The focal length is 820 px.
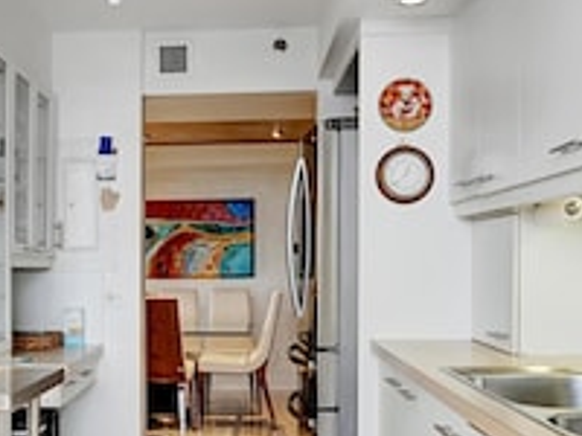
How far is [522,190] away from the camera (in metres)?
2.63

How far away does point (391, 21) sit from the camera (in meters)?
3.47

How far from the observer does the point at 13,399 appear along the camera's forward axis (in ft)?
7.04

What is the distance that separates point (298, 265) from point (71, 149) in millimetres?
1387

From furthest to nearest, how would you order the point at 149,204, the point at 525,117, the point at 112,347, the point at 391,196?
1. the point at 149,204
2. the point at 112,347
3. the point at 391,196
4. the point at 525,117

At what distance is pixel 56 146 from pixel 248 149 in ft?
12.2

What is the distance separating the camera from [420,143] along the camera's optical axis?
3.50 m

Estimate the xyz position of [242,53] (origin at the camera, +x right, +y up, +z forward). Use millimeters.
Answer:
(-283, 874, 4432)

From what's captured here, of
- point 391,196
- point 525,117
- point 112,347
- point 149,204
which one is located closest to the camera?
point 525,117

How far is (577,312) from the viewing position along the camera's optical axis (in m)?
2.81

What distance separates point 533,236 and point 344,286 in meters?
0.91

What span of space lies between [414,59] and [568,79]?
1.34 metres

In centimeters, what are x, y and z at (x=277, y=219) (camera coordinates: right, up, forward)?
(-17, -2, 781)

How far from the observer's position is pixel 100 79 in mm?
4341

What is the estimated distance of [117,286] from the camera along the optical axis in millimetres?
4246

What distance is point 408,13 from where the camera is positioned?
11.1 feet

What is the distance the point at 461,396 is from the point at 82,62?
3027 mm

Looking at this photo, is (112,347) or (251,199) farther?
(251,199)

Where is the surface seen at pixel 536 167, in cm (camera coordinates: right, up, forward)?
(65, 14, 244)

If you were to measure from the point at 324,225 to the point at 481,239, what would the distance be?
634 millimetres

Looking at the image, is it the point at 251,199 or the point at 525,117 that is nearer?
the point at 525,117

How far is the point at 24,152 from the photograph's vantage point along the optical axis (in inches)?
148
